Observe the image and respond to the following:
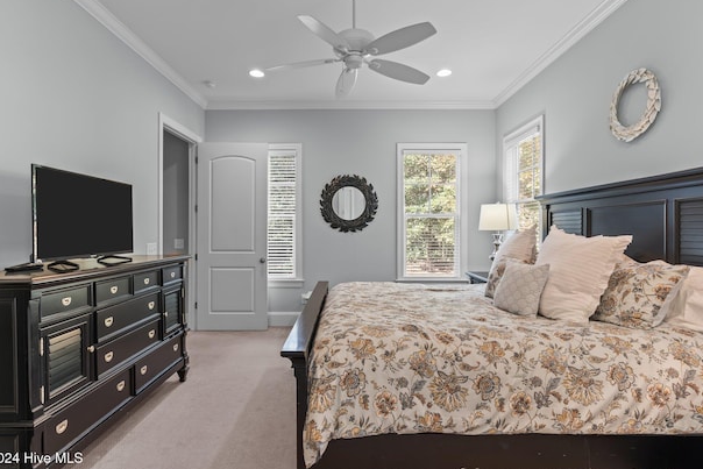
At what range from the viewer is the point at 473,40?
3250mm

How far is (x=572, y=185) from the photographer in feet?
10.6

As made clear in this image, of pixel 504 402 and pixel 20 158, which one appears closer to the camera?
pixel 504 402

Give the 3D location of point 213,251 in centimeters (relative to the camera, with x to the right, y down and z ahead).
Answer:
(-169, 21, 462)

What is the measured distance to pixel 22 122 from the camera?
2.14 metres

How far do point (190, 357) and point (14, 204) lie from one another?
7.00ft

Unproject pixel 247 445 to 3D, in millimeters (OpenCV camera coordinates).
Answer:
(-603, 1219, 2192)

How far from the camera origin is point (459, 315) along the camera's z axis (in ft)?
6.85

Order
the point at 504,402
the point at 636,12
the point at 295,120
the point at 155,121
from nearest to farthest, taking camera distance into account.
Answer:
the point at 504,402
the point at 636,12
the point at 155,121
the point at 295,120

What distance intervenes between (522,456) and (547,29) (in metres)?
3.12

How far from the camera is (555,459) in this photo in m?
1.69

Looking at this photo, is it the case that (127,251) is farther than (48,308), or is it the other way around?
(127,251)

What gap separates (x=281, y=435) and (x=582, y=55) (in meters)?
3.61

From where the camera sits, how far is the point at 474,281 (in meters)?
4.27

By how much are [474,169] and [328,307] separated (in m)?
3.33

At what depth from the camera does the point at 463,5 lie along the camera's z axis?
2.73m

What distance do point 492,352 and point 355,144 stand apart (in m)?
3.66

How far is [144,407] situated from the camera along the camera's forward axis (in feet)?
8.74

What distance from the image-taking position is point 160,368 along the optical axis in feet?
9.07

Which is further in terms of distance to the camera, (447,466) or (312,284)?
(312,284)

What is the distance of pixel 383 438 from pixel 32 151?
8.20ft

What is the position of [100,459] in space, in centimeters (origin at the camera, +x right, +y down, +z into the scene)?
(-137, 123, 206)

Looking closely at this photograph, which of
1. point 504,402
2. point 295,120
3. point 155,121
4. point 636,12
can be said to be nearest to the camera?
point 504,402
